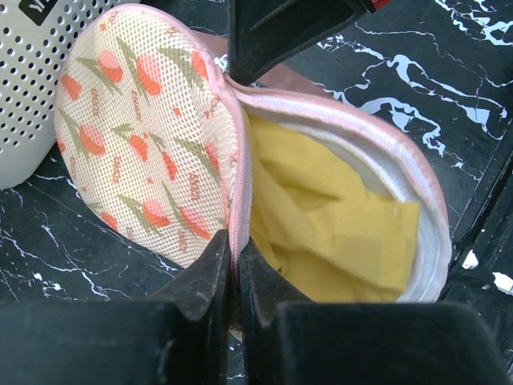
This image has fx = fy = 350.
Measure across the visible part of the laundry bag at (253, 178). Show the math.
Physical span ~ 30.4 cm
Edge pixels: (59, 83), (446, 274)
Apparent span = sqrt((446 - 59)**2 + (274 - 83)**2) = 432 px
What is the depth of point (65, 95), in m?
0.278
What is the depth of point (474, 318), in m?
0.032
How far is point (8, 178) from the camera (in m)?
0.305
